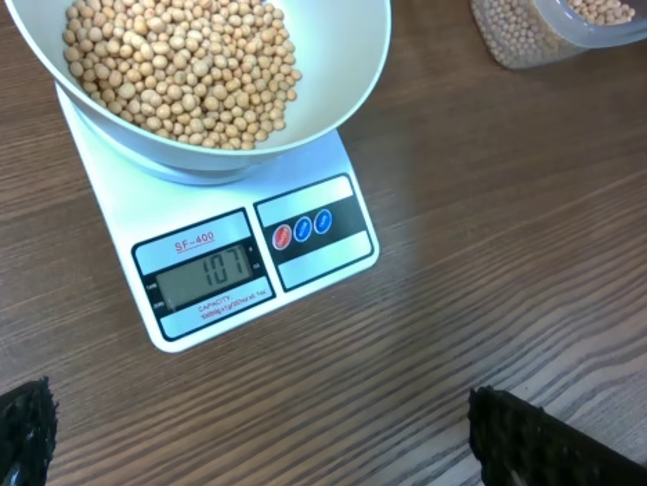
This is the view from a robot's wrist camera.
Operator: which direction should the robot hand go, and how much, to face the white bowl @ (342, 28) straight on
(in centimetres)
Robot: right by 3.7 centimeters, then up by 7.4 centimeters
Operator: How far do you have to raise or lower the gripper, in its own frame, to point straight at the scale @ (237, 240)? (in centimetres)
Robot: down by 3.6 centimeters
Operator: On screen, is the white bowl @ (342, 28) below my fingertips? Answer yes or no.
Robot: no
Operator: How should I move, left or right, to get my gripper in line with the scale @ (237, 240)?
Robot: left
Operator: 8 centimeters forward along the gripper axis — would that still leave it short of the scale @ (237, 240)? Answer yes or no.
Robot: yes
